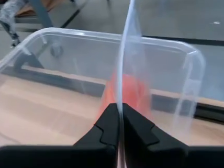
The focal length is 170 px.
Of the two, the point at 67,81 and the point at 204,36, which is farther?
the point at 204,36

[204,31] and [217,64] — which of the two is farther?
[204,31]

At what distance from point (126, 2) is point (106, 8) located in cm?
26.0

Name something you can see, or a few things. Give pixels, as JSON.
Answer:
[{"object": "clear plastic sheet", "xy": [127, 52]}]

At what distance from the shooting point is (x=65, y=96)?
37.4 cm

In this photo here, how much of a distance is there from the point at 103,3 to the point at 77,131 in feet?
6.968

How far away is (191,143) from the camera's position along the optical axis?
0.860 ft

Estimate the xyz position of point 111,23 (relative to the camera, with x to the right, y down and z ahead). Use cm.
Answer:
(-1.0, -63.9, 180.7)

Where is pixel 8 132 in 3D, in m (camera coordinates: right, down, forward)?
(-0.216, 0.101, 0.344)

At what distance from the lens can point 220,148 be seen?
1.46 inches

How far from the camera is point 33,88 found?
41.3cm

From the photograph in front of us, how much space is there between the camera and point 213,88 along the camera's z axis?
1112 mm

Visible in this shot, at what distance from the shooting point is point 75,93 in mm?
374

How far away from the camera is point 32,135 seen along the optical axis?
12.86 inches

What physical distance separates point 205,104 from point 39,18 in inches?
57.80

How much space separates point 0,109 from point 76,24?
174.3cm

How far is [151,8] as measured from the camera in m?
1.841

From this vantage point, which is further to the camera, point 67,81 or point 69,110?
point 67,81
